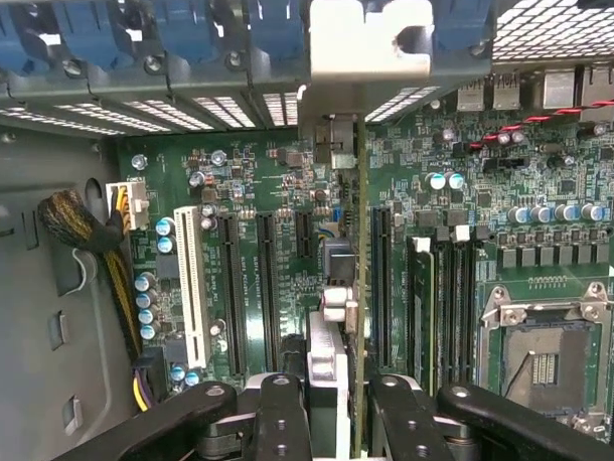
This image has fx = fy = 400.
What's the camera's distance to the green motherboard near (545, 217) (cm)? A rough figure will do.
Looks like 21 centimetres.

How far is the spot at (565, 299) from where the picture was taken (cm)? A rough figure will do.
Estimated at 23 centimetres.

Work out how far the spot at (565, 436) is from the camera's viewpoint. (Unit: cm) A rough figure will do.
Roughly 8 centimetres.

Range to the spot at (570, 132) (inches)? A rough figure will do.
It's about 8 inches away.

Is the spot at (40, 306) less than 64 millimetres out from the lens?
No.

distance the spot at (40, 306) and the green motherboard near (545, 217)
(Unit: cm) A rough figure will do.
Best guess: 24 centimetres.

